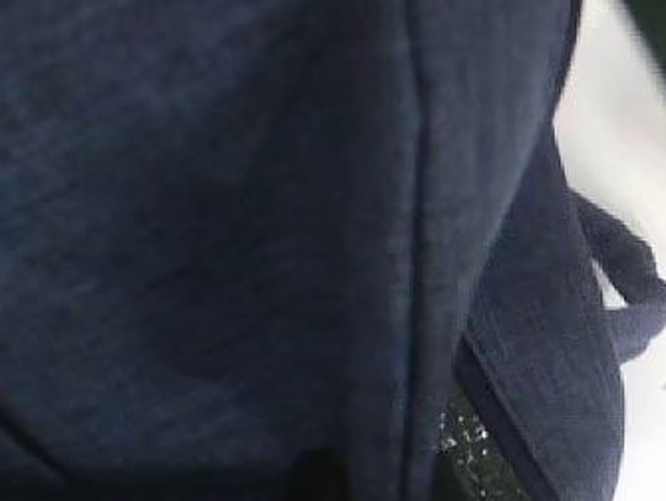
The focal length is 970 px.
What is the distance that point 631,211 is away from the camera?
12.83 inches

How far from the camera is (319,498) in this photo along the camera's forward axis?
102 mm

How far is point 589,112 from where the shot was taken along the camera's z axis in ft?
1.06

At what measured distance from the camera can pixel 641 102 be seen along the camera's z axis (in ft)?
1.06

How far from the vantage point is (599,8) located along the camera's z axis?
1.051 ft

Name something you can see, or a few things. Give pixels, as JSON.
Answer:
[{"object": "fabric", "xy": [80, 120]}]

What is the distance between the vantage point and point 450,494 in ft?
0.34

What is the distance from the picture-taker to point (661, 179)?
1.072 ft
